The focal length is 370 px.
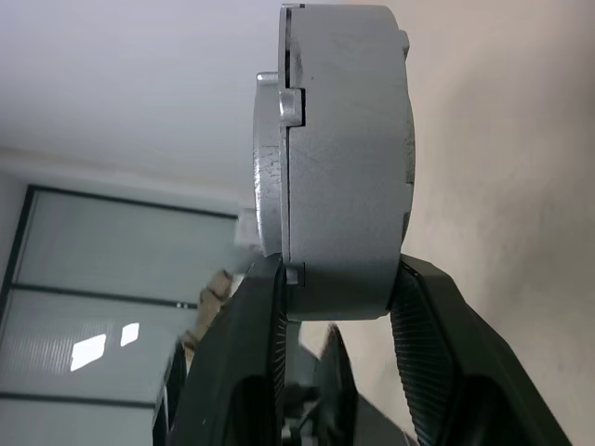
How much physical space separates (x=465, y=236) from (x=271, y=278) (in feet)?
0.61

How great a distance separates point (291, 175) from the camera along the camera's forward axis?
7.7cm

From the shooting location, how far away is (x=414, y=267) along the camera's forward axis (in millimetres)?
82

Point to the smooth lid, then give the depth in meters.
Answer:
(272,168), 0.092 meters

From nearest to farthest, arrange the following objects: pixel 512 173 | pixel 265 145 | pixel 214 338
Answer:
pixel 214 338 → pixel 265 145 → pixel 512 173

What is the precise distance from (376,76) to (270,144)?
0.03 metres

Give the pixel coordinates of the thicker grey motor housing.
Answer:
(349, 158)

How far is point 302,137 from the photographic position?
7.7 cm

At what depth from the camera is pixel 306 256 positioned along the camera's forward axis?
0.08 meters

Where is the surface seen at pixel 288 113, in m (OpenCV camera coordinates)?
(-0.002, -0.023, 0.077)

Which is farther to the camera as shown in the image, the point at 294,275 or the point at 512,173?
the point at 512,173

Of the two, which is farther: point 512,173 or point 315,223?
point 512,173

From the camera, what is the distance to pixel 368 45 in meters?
0.08

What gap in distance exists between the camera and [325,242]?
0.08 m

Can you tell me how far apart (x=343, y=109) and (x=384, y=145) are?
0.46 inches

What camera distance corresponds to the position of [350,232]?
0.08 meters

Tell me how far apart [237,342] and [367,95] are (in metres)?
0.06

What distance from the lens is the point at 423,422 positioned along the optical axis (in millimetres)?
71

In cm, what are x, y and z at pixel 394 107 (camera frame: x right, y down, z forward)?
(2.1, -2.5, 7.8)
